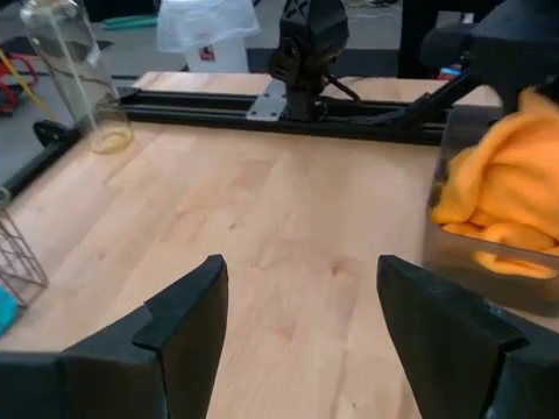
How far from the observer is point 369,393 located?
288 millimetres

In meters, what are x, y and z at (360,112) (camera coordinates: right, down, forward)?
(0.116, -0.140, 0.549)

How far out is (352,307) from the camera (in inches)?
13.55

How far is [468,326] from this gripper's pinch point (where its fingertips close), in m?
0.05

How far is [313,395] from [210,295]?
0.814 feet

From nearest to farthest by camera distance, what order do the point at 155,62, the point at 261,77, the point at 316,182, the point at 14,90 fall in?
the point at 316,182 < the point at 261,77 < the point at 14,90 < the point at 155,62

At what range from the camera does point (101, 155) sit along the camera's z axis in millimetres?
578

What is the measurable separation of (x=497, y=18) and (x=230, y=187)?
32.7 cm

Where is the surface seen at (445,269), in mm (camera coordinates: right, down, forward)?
(145, 53, 334)

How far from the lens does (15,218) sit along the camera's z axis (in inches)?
19.37

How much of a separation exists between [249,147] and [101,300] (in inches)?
11.16

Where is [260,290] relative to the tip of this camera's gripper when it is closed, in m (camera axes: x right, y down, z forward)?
(-0.026, 0.059, 0.259)

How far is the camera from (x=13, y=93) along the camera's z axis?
8.815 ft

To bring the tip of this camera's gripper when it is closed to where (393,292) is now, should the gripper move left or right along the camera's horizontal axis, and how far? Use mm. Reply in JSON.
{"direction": "right", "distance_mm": 22}

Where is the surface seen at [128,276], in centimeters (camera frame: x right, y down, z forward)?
(-16.3, 7.2, 39.9)

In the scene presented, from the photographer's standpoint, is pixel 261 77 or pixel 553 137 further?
pixel 261 77

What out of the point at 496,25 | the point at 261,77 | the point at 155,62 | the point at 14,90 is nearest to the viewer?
the point at 496,25

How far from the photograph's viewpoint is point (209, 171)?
1.689ft

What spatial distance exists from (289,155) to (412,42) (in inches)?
22.07

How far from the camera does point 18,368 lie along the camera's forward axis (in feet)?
0.11

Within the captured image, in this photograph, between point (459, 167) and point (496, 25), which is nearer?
point (496, 25)

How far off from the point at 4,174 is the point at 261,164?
7.408 feet

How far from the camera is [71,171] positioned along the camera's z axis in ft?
1.83

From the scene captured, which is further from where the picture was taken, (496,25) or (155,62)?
(155,62)

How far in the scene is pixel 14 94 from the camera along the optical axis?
2.69 m

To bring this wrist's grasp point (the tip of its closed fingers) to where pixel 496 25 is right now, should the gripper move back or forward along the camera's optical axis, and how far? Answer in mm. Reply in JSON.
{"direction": "forward", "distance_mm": 139}

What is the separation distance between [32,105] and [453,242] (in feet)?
10.61
